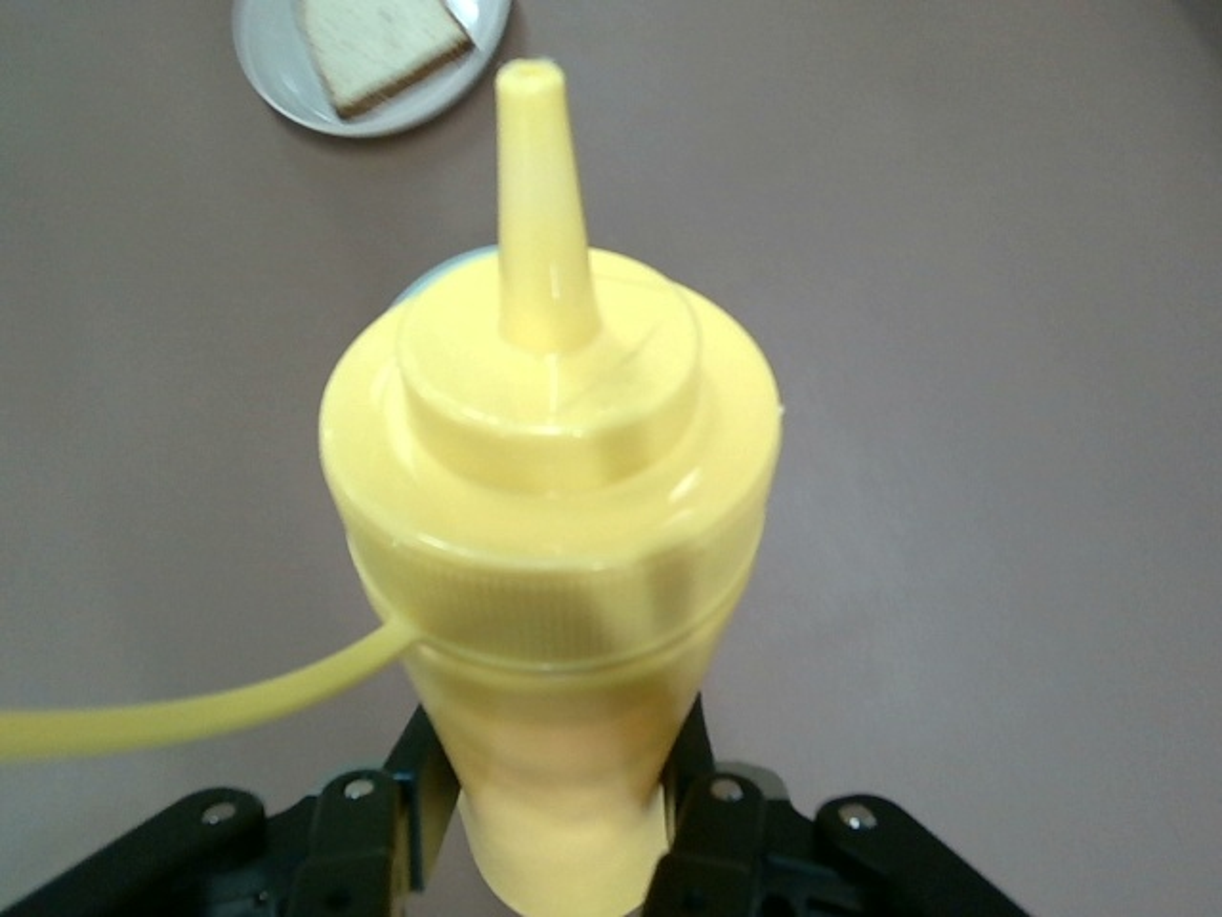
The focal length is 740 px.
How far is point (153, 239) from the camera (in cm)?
53.9
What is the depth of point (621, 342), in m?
0.093
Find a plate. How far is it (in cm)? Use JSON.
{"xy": [273, 56], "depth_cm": 53.0}
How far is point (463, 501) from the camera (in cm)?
8.4
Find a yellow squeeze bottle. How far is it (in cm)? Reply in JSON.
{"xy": [554, 425], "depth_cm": 8.3}
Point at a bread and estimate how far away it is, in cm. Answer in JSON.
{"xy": [375, 48], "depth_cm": 51.5}
